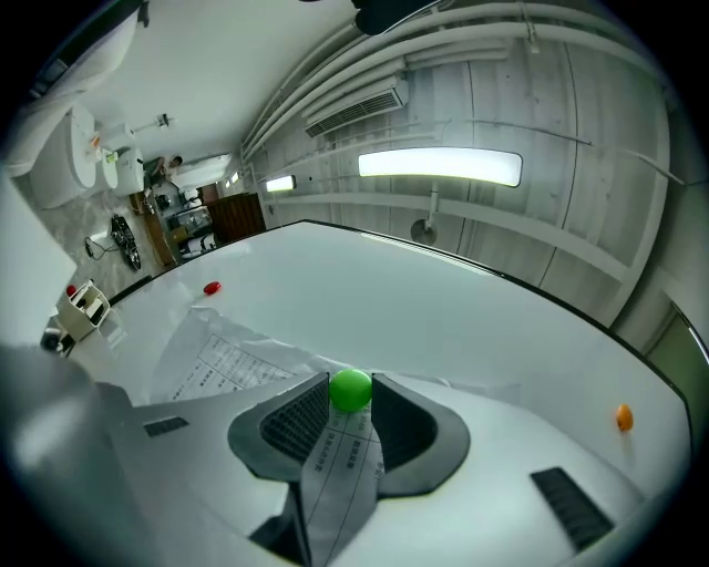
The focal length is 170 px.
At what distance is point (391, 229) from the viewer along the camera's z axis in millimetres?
1669

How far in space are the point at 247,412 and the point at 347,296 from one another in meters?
0.156

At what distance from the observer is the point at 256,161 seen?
3.069 metres

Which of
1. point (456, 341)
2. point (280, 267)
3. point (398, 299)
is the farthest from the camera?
point (280, 267)

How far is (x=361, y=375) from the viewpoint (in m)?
0.099

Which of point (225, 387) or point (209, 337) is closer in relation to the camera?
point (225, 387)

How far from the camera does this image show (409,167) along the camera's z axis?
3.473 feet

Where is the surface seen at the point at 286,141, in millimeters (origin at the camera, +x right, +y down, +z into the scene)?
(-1100, -2370, 2131)

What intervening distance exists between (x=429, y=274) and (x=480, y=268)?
11.0 centimetres

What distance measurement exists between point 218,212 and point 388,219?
3.667 m

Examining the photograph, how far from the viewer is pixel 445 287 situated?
20.6 centimetres

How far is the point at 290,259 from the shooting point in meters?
0.288

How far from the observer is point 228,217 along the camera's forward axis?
309.6 centimetres

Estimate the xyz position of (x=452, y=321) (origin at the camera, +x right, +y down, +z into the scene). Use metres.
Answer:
(0.103, 0.038, 0.156)

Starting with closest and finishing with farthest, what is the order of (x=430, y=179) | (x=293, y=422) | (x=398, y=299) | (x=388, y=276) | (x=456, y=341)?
1. (x=293, y=422)
2. (x=456, y=341)
3. (x=398, y=299)
4. (x=388, y=276)
5. (x=430, y=179)

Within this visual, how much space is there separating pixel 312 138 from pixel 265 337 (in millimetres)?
2616

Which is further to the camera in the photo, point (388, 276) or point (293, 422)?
point (388, 276)

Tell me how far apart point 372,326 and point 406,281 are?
0.303 feet

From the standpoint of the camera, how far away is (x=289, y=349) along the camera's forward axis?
134 millimetres

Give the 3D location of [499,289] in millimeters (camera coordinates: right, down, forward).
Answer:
(214, 7, 198)

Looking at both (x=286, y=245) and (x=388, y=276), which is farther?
(x=286, y=245)

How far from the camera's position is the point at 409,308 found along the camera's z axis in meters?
0.176

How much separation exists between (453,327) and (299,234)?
0.402m
